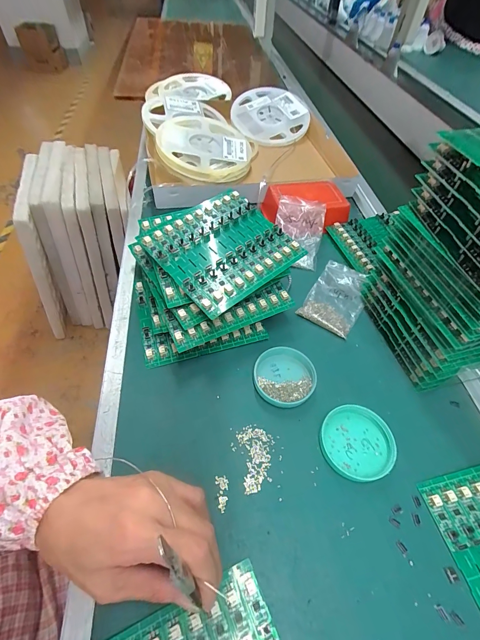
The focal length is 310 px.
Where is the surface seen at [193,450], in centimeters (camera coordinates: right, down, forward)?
(-4.3, 12.0, 28.4)

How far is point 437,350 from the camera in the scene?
29.9cm

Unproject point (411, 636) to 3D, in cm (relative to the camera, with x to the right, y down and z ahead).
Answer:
(12.1, 22.3, 21.8)

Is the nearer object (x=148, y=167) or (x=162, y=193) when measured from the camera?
(x=162, y=193)

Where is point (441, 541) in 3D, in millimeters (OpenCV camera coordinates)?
(164, 180, 252)

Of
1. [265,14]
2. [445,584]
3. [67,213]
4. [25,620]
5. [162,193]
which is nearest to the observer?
[445,584]

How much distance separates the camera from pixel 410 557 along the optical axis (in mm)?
245

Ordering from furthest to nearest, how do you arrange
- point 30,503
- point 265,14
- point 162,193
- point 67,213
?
point 265,14 → point 67,213 → point 162,193 → point 30,503

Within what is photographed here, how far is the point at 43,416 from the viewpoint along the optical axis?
28.2cm

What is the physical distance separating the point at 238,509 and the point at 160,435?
94mm

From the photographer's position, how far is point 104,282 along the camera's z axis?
3.552 ft

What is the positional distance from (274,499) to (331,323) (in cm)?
20.3

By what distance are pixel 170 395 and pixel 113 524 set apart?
136 mm

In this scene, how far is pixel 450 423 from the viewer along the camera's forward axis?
12.48 inches

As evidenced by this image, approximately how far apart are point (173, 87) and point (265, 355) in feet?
2.73

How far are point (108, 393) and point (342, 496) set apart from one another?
0.786ft

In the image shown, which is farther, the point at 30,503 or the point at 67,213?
the point at 67,213

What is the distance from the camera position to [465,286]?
10.16 inches

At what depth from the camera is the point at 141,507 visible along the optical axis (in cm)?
19.7

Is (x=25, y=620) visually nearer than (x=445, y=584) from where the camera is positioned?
No

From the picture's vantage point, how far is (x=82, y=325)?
124.3 centimetres

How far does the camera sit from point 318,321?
1.243 feet

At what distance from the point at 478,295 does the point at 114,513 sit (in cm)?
31.1
